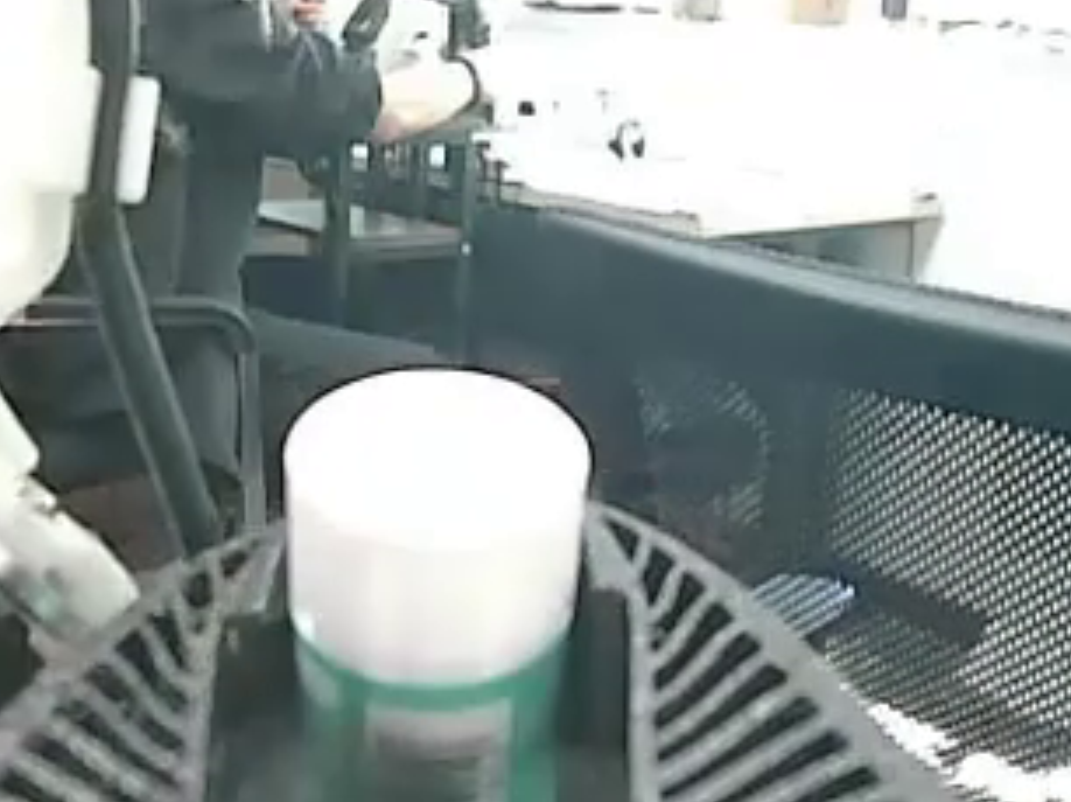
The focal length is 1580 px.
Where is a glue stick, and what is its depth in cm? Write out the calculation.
Pixel: (428, 793)
Edge pixels: (303, 748), (554, 765)
Size in the image = √((554 − 303)² + (765 − 748)²) = 252 px
Physical size ≈ 1.9 cm
Depth = focal length × physical size / size in the image = 1580 × 1.9 / 252 = 11.9 cm
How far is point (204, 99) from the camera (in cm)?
180.8
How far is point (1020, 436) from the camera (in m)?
0.510
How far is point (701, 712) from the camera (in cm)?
10.0
